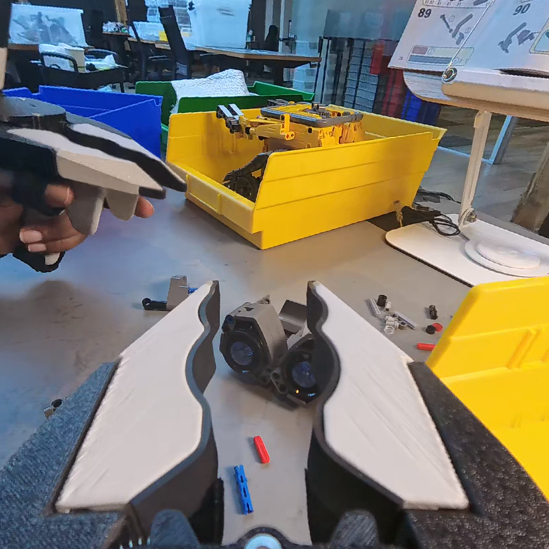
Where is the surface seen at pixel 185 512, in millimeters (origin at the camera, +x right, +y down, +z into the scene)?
(-18, 49, 68)

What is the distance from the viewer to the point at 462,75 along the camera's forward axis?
34.9 centimetres

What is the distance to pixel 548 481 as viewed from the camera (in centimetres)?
18.6

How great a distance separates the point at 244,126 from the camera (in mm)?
463

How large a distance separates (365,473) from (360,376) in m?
0.027

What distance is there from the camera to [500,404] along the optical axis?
0.656 ft

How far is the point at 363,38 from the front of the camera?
5021 mm

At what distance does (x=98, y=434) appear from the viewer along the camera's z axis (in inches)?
2.73

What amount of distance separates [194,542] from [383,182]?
18.31 inches

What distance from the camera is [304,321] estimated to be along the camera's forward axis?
0.887 ft

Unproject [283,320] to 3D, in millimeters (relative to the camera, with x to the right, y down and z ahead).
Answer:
(6, 37, 273)

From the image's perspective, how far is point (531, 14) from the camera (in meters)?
0.326

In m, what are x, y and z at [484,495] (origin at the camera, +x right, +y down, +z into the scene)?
(0.037, 0.039, 0.060)

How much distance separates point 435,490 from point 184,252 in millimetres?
359

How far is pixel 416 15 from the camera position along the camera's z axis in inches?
16.11
